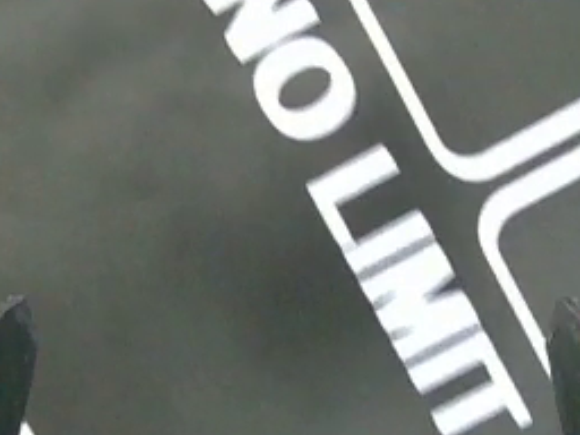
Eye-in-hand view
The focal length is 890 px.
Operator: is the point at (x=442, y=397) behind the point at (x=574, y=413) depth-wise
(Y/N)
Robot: Y
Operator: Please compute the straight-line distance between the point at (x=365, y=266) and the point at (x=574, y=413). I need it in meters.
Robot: I'd say 0.092 meters.
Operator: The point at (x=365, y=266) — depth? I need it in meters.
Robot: 0.220 meters, roughly.
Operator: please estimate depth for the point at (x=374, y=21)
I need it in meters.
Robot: 0.213 meters, roughly.
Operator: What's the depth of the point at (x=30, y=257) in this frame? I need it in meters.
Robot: The depth is 0.224 meters.
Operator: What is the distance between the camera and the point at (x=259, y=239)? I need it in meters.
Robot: Estimated at 0.220 meters.
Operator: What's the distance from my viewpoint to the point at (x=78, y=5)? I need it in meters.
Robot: Looks like 0.216 meters.
